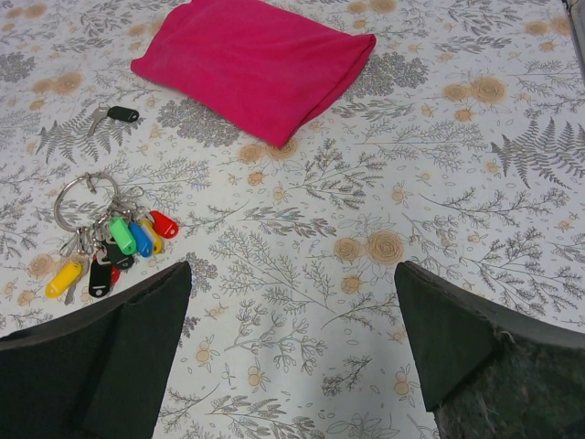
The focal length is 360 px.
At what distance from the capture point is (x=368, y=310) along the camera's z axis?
0.361m

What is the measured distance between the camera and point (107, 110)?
51.3 cm

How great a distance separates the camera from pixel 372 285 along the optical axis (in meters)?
0.371

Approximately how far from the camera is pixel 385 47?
514 mm

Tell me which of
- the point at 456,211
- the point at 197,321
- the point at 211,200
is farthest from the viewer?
the point at 211,200

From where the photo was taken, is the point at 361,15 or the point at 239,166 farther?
the point at 361,15

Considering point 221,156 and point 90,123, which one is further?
point 90,123

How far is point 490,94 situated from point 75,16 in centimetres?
68.3

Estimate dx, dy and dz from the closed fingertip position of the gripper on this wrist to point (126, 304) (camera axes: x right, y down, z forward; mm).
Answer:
(-45, 3, -54)

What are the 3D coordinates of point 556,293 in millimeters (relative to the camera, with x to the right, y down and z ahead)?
(258, 69, 351)

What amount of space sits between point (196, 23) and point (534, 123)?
0.485m

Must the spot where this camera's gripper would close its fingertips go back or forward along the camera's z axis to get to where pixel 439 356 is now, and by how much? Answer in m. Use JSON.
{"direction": "back", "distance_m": 0.044}

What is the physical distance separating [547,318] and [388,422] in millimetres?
184

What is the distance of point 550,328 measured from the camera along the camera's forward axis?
82 mm

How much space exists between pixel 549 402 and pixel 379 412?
11.76 inches

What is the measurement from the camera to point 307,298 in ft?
1.220

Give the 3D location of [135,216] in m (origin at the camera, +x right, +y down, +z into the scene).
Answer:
(-0.194, -0.009, 0.432)

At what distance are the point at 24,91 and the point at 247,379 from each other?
1.821 ft

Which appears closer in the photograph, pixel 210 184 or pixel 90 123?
pixel 210 184

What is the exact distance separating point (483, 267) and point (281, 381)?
0.236 metres

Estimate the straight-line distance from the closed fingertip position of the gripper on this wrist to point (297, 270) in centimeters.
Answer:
23.9

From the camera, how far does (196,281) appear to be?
1.285 ft

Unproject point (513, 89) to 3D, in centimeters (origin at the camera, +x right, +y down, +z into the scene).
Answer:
(28.4, -17.5, 46.1)

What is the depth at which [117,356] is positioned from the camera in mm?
88

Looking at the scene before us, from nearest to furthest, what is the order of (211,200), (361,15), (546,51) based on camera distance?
1. (211,200)
2. (546,51)
3. (361,15)

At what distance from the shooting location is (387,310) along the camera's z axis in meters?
0.359

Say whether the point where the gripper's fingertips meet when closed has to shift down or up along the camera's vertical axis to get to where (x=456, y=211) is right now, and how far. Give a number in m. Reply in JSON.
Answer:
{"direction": "up", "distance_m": 0.032}
